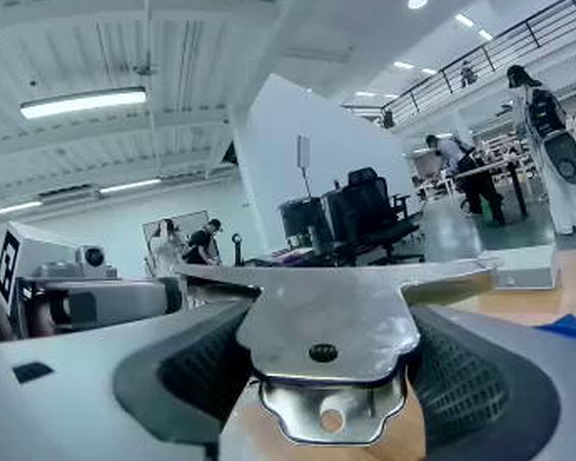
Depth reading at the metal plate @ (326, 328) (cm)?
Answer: 7.7 cm.
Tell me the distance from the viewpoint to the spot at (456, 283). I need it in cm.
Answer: 8.6 cm.
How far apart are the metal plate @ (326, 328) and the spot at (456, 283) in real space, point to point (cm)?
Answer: 5.5 cm.
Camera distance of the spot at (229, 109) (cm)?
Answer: 316.0 cm.
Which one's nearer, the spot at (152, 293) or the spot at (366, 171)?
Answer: The spot at (152, 293).
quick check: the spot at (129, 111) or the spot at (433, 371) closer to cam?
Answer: The spot at (433, 371).
